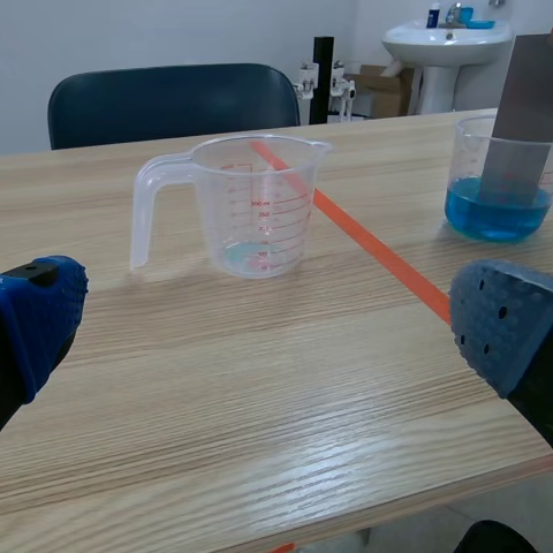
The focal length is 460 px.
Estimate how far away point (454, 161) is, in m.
0.38
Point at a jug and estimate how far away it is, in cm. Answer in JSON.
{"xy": [252, 179], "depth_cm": 27.7}
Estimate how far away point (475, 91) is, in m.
2.38
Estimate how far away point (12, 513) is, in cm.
18.6
